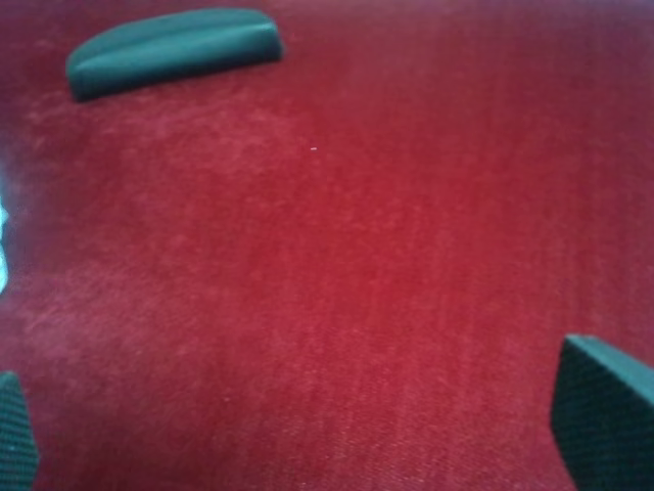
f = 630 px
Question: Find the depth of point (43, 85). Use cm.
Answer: 54.8 cm.

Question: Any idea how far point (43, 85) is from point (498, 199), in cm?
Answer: 39.7 cm.

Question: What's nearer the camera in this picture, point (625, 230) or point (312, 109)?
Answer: Point (625, 230).

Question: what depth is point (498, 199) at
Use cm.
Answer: 46.9 cm.

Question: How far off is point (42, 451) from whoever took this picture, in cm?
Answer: 37.4 cm.

